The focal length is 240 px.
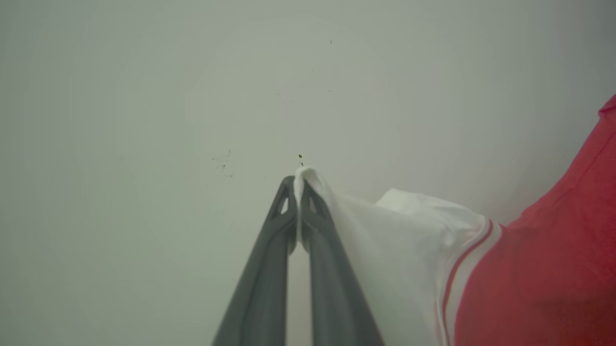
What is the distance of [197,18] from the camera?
321 mm
